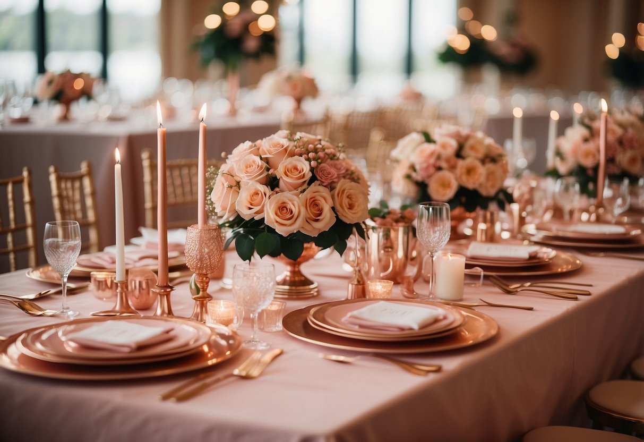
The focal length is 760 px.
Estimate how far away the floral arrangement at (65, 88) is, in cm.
471.9
